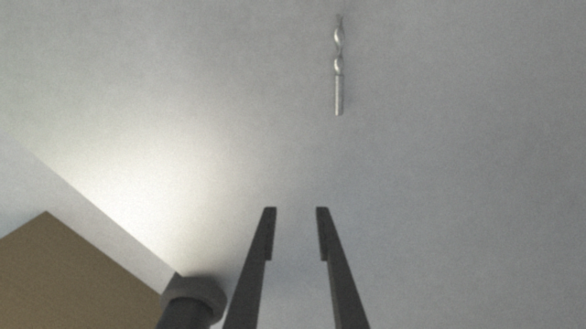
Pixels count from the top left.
(1) From where this photo was taken, how far away is the surface at column 83, row 37? Measure in millimeters.
Solution: About 172 millimetres
(2) depth of the surface at column 539, row 227
Measure in millimeters.
Solution: About 229 millimetres
(3) What is the depth value of the surface at column 522, row 302? Measure in millimeters.
Solution: About 286 millimetres
(4) Distance of the surface at column 422, row 86 from the lens? Measure in millimeters.
Solution: About 174 millimetres
(5) Report the depth value at the surface at column 146, row 163. Measure in millimeters.
Solution: About 222 millimetres
(6) what is distance of the surface at column 167, row 130 to the camera
Measure in millimeters.
Solution: About 204 millimetres
